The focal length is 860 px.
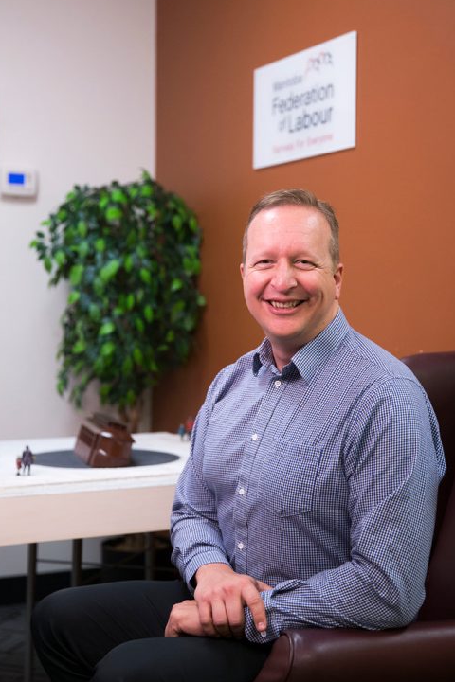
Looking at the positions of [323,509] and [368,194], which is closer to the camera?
[323,509]

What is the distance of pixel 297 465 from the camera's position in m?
1.58

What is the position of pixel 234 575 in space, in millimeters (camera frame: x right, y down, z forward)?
(13, 435, 1595)

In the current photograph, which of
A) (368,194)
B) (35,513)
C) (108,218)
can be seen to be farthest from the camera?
(108,218)

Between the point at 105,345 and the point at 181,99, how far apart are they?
1168mm

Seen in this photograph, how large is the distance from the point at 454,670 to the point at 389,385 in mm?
484

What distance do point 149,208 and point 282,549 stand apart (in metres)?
2.19

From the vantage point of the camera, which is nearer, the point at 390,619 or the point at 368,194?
the point at 390,619

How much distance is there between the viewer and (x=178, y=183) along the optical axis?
12.6 feet

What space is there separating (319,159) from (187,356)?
121 centimetres

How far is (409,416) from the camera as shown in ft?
4.91

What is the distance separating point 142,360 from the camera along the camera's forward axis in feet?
11.6

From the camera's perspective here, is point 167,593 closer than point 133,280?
Yes

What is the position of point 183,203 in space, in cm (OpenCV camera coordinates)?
(-19, -59, 366)

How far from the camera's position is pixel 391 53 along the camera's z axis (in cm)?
257

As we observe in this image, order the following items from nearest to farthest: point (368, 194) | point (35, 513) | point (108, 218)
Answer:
point (35, 513) < point (368, 194) < point (108, 218)

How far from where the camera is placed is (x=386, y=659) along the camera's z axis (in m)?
1.39

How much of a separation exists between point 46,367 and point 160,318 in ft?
2.05

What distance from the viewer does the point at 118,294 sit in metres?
3.51

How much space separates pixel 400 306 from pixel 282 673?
1423 millimetres

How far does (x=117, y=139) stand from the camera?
3.96 metres

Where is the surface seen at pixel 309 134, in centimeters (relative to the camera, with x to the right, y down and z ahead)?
(28, -71, 295)

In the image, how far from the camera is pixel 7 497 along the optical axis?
6.94 ft
